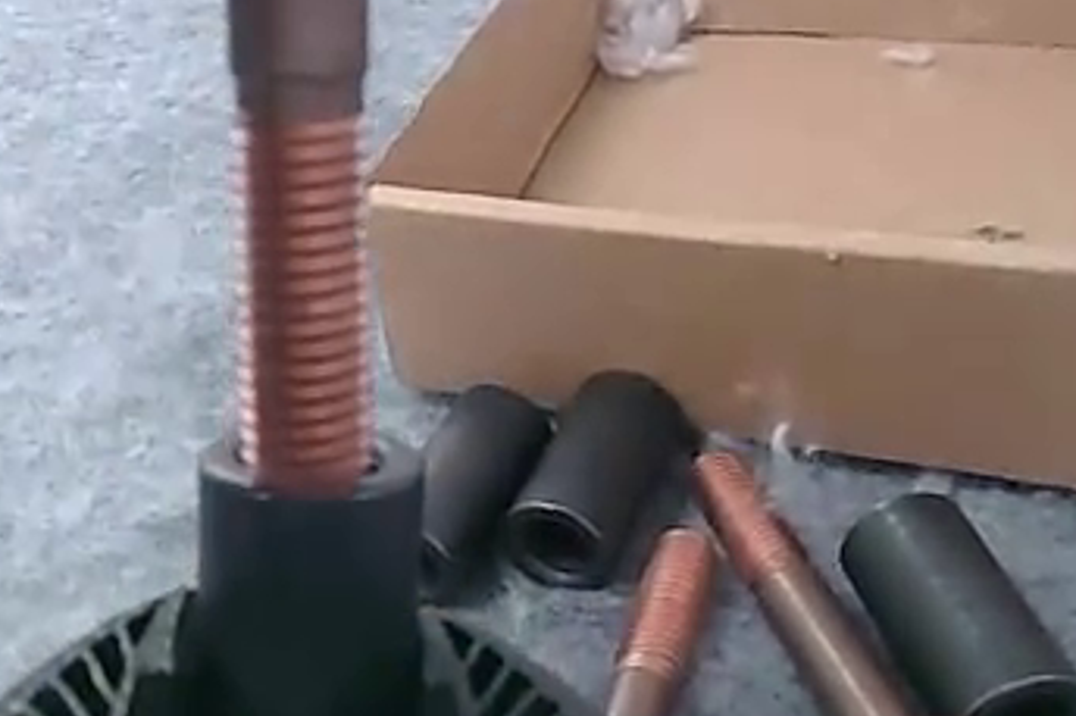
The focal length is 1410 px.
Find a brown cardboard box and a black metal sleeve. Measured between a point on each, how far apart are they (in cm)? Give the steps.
Brown cardboard box: at (1024, 257), depth ≈ 18.8 cm
Black metal sleeve: at (961, 630), depth ≈ 18.1 cm
Difference across the image ≈ 4.9 cm
Depth difference = 18.8 - 18.1 = 0.7 cm
Total distance = sqrt(difference across the image^2 + depth difference^2) = sqrt(4.9^2 + 0.7^2) = 4.9 cm
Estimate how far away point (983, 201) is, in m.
0.270
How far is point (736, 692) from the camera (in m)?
0.194
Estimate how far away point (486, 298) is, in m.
0.230
